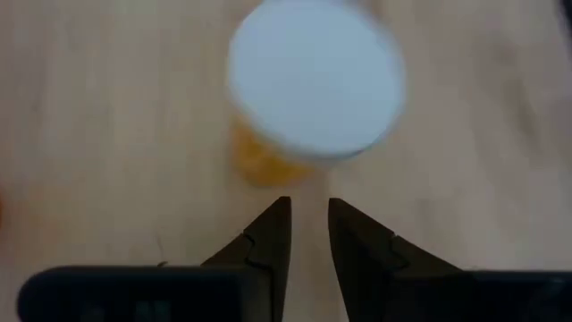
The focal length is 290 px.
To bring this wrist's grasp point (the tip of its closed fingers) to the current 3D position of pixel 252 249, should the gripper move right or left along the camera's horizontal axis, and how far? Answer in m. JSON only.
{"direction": "left", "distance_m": 0.018}

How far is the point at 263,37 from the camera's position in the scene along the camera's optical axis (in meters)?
0.069

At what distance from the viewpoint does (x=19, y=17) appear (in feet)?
0.379

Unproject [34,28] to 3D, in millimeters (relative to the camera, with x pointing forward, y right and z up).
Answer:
(116, -103, 55)

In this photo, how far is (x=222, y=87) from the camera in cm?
13.0

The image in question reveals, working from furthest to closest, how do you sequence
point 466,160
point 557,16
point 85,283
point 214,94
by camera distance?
point 557,16 > point 466,160 > point 214,94 > point 85,283

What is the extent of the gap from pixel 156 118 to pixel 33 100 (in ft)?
0.147

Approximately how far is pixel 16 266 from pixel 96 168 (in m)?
0.040

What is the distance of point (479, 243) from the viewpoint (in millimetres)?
147

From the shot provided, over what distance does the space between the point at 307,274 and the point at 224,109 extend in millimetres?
80

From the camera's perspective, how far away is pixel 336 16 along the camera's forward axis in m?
0.074

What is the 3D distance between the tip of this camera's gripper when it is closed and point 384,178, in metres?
0.050

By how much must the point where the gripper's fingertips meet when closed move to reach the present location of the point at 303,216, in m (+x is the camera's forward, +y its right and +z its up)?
(0.017, -0.003, -0.004)

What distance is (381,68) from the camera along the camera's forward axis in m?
0.073

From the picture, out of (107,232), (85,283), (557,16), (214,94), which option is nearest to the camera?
(85,283)

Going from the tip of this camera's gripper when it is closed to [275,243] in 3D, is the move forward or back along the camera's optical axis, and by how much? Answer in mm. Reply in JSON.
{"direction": "back", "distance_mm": 40}

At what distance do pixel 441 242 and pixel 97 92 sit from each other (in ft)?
0.554

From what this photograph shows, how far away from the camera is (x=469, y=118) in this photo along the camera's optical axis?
163 mm

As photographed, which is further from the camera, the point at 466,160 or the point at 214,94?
the point at 466,160

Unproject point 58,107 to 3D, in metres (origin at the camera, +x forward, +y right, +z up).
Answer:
(0.112, -0.090, 0.022)

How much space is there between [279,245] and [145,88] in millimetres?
93

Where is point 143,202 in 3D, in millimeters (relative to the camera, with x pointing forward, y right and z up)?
(112, -56, -15)

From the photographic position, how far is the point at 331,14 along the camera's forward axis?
74 millimetres

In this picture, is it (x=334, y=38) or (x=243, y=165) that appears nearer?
(x=334, y=38)

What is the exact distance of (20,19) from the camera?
0.115 m

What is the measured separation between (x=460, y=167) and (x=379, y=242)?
0.111 metres
